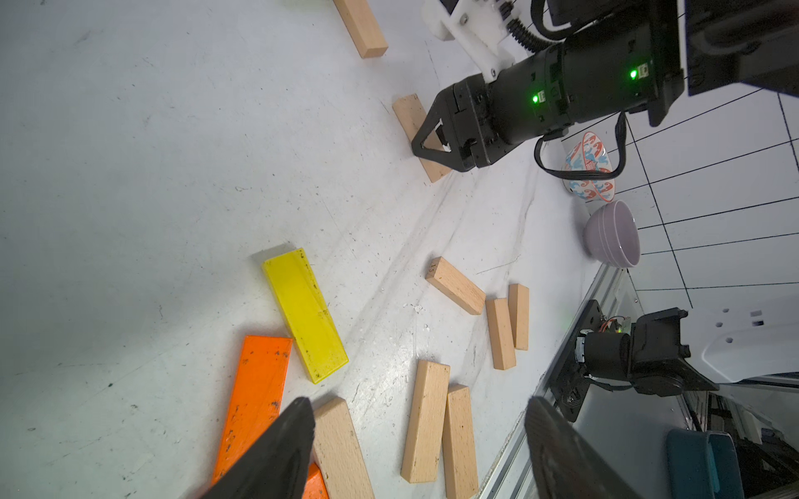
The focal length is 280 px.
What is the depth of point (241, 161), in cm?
20.7
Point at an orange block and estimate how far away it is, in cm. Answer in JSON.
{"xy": [256, 397], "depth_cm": 17.6}
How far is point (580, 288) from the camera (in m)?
0.49
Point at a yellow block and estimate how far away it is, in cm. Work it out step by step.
Position in the image: (289, 274)
Edges: (281, 255), (332, 373)
Size in pixels = √((332 - 281)² + (373 - 255)²) = 129 px
Physical size ≈ 8.8 cm
Distance = focal length × physical size / size in pixels = 280 × 8.8 / 129 = 19.1 cm
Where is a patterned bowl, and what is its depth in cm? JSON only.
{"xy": [589, 158], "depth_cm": 48.3}
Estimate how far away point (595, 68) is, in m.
0.18
